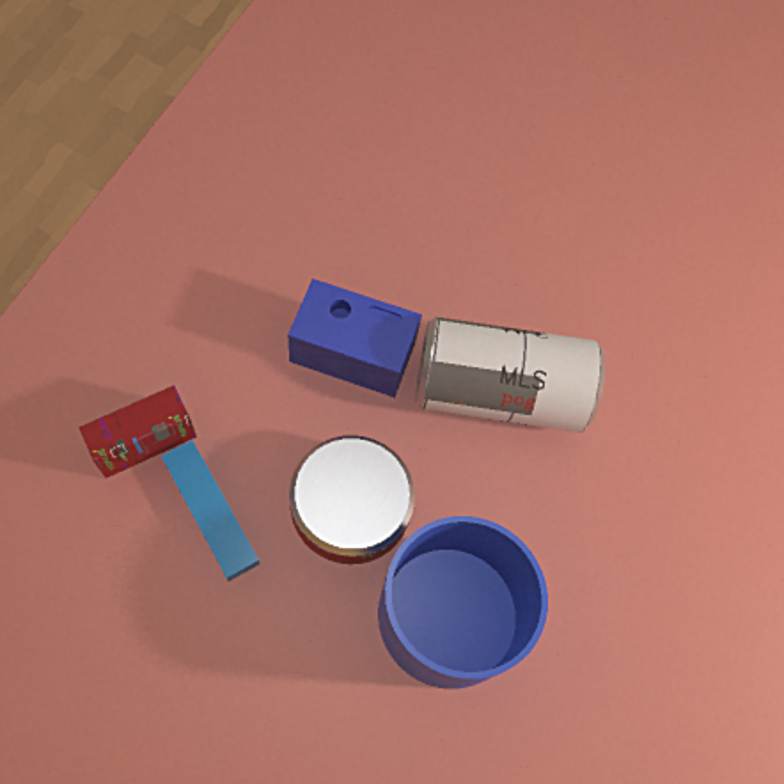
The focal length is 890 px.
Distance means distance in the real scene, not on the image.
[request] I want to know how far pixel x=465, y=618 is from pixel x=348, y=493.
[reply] 4.5 inches
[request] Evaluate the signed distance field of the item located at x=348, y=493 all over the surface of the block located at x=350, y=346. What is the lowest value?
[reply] 1.9 inches
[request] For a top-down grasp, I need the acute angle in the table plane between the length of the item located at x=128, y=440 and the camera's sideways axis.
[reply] 28 deg
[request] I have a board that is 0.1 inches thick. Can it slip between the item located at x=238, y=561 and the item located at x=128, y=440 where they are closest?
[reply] Yes
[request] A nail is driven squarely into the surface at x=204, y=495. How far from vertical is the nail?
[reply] 0 deg
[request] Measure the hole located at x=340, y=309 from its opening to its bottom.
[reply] 0.5 inches
